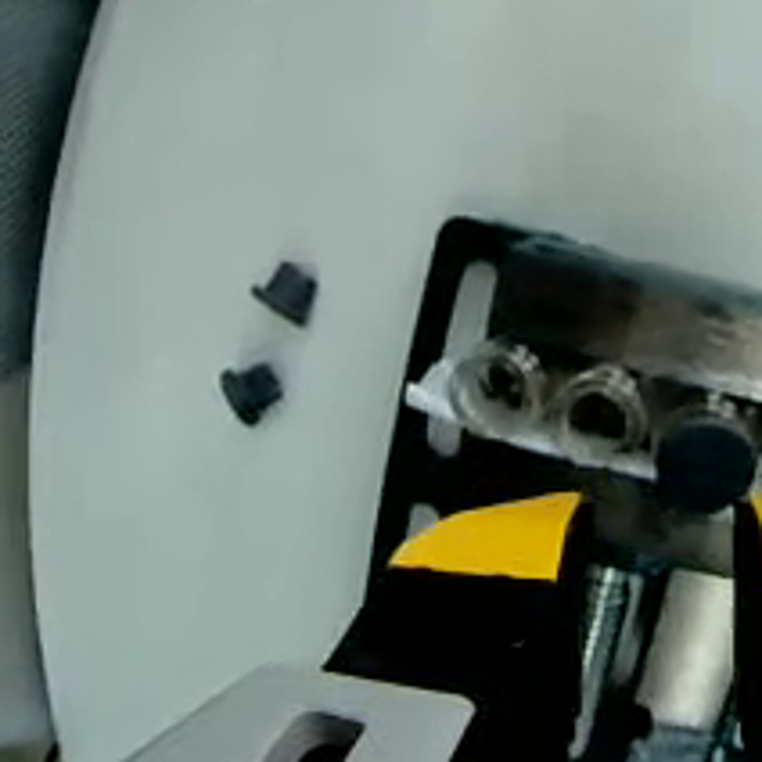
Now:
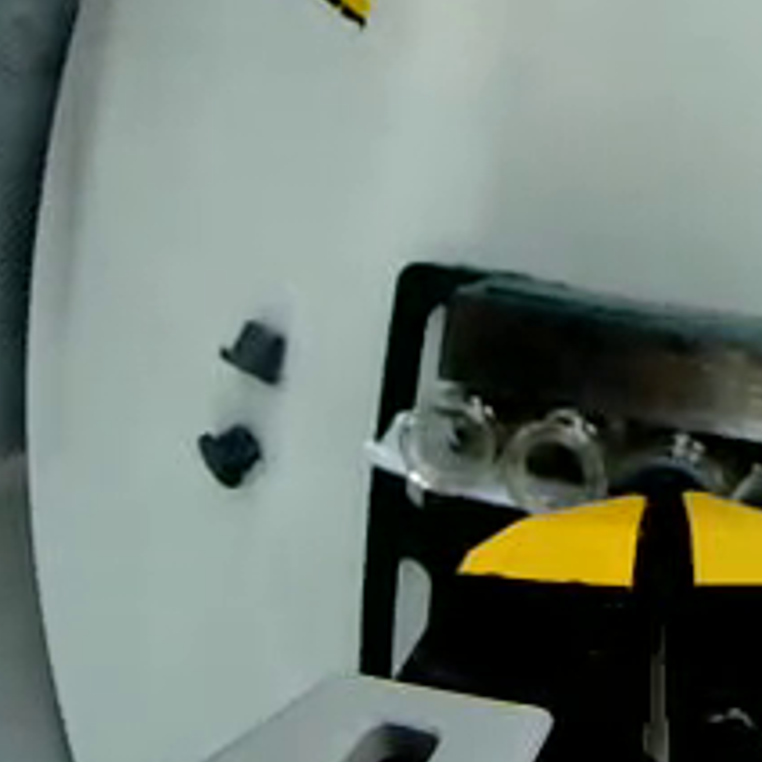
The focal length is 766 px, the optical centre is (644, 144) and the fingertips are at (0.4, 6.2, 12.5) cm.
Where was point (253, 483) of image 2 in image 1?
[271, 423]
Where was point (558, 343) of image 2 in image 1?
[600, 303]
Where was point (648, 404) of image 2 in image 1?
[683, 365]
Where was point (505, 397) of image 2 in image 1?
[549, 348]
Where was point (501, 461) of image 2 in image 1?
[545, 411]
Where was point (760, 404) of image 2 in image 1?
out of view
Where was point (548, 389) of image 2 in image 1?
[588, 345]
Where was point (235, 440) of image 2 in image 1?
[256, 378]
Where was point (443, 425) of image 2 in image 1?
[485, 373]
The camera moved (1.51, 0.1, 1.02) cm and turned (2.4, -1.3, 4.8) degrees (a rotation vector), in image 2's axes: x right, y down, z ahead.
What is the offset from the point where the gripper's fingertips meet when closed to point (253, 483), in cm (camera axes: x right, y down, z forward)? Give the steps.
Match in image 1: (271, 423)
Lens distortion: too large to triangulate
Estimated depth ≈ 19.5 cm
Right of the camera ≈ -11.9 cm
Down from the camera ≈ 10.3 cm
Offset = (right, down, depth) − fingertips = (-11.9, 10.3, 19.5) − (0.4, 6.2, 12.5) = (-12.3, 4.1, 7.0) cm
Is that point where the fingertips would close? no
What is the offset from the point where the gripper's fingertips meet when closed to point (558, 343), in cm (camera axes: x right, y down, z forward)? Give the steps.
Match in image 1: (600, 303)
Lens distortion: small
Corrected for the turn = (600, 303) rotated by (-2.4, 1.3, -4.8) degrees = (632, 339)
Shift in x = 632 − 558 = 74 px
Pixels from centre = 632 − 644 = -12 px
Depth = (focal length × move right − pixels from centre × move ahead) / shift = (766 × 1.51 − (-12) × 1.02) / 74 = (1156.66 − (-12.24)) / 74 = 1168.9 / 74 = 15.8 cm
Right of the camera = (x − centre x) × depth / focal length = (558 − 644) × 15.8 / 766 = -1.8 cm
Down from the camera = (y − centre y) × depth / focal length = (343 − 144) × 15.8 / 766 = 4.1 cm
Offset = (right, down, depth) − fingertips = (-1.8, 4.1, 15.8) − (0.4, 6.2, 12.5) = (-2.2, -2.1, 3.3) cm
Is that point where the fingertips would close? no
